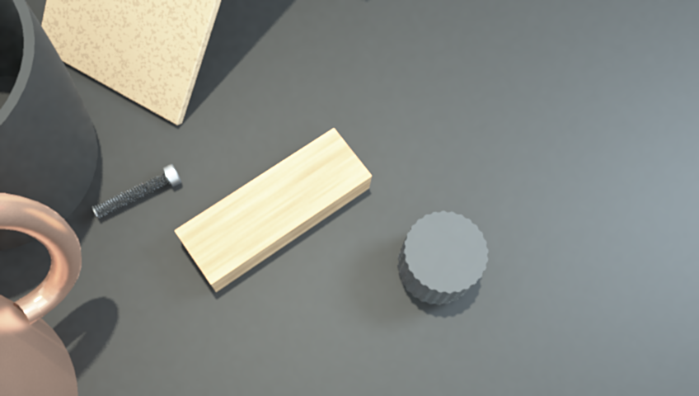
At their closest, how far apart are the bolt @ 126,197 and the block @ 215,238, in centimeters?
2 cm
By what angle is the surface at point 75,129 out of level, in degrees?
87°
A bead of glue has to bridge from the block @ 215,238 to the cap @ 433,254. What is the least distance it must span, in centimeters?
3 cm
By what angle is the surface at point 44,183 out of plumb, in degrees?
3°
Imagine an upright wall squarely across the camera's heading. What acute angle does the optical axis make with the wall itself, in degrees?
20°
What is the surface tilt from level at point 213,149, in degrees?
0°
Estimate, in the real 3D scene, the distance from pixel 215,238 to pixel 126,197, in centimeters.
5 cm
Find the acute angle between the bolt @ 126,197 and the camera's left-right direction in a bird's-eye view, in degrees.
30°
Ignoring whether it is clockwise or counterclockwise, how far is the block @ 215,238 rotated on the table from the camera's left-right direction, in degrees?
36°
